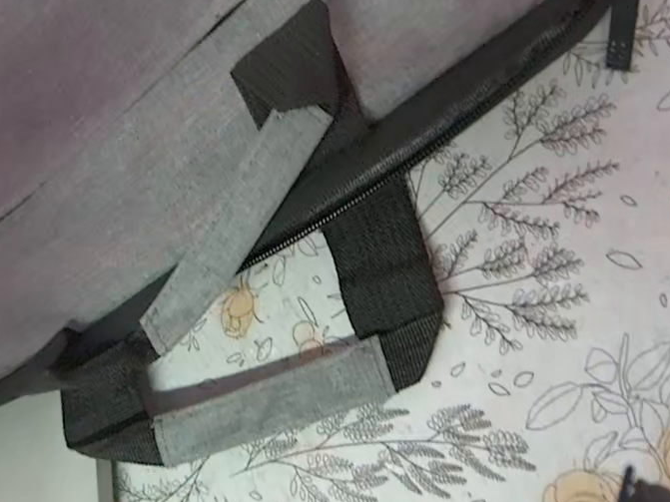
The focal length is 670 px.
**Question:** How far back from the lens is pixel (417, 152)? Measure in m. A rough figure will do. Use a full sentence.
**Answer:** In camera coordinates, pixel (417, 152) has a depth of 0.23 meters.

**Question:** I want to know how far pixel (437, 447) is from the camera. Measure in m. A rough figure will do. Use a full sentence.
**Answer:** The depth of pixel (437, 447) is 0.24 meters.

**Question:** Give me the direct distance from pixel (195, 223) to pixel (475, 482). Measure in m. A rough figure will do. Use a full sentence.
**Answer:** The distance of pixel (195, 223) from pixel (475, 482) is about 0.13 meters.

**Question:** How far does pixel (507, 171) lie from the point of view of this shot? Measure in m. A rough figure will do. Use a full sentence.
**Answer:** Seen from the camera, pixel (507, 171) lies at a depth of 0.24 meters.

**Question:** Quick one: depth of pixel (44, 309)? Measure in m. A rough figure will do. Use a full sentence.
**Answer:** From the lens, pixel (44, 309) is about 0.28 meters away.

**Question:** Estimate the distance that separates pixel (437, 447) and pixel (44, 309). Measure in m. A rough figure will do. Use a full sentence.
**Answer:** The distance separating pixel (437, 447) and pixel (44, 309) is roughly 0.17 meters.

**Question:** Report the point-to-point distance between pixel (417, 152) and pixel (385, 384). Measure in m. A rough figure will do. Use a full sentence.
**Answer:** Measured point to point, pixel (417, 152) and pixel (385, 384) are 0.08 meters apart.

